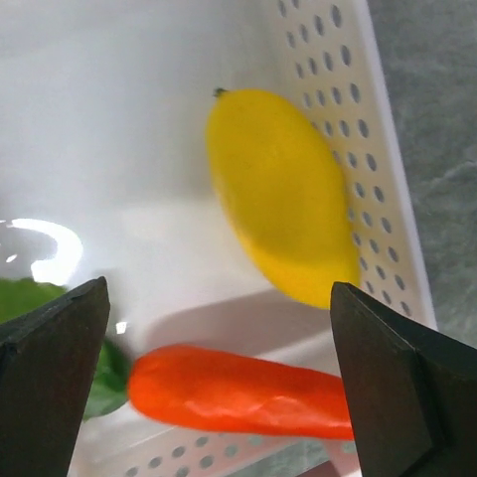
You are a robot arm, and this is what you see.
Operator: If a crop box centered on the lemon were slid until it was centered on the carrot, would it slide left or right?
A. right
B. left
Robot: B
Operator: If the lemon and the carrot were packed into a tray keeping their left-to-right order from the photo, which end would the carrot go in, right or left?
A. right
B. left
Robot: B
